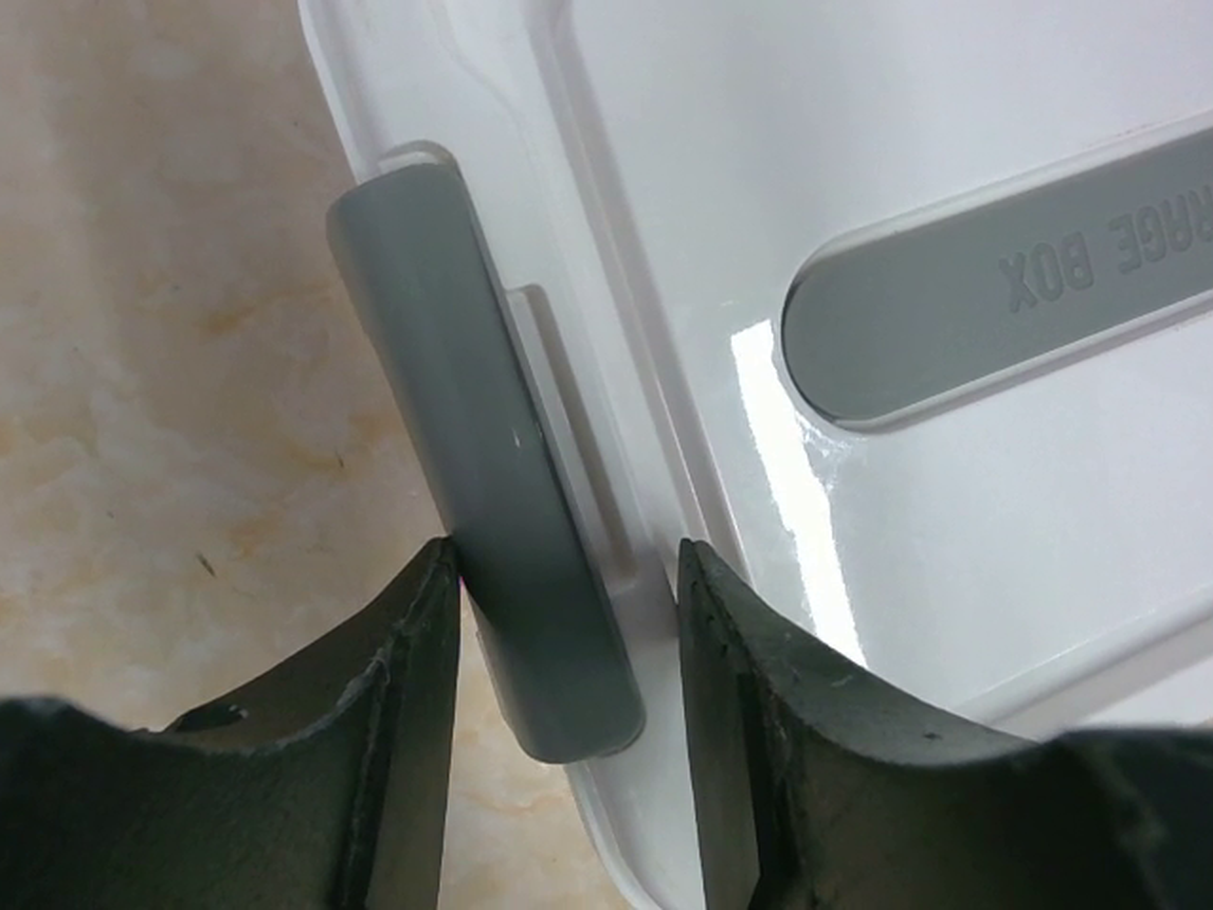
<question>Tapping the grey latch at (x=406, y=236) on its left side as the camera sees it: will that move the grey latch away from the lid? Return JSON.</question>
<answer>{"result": "no"}</answer>
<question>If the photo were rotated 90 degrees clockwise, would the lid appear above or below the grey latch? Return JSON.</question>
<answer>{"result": "below"}</answer>
